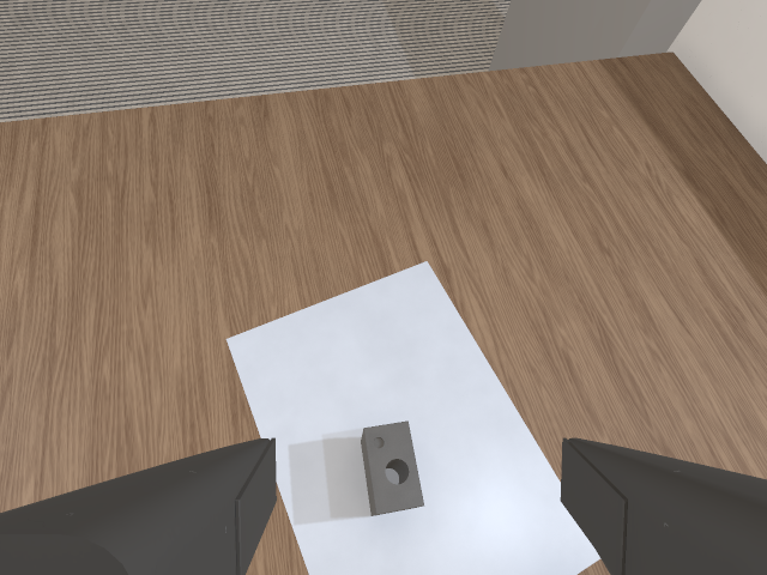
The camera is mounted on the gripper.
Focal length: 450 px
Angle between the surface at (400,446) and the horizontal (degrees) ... 0°
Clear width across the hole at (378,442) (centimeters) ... 0.9 centimetres
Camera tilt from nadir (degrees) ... 28°
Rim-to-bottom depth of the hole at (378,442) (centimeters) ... 0.4 centimetres
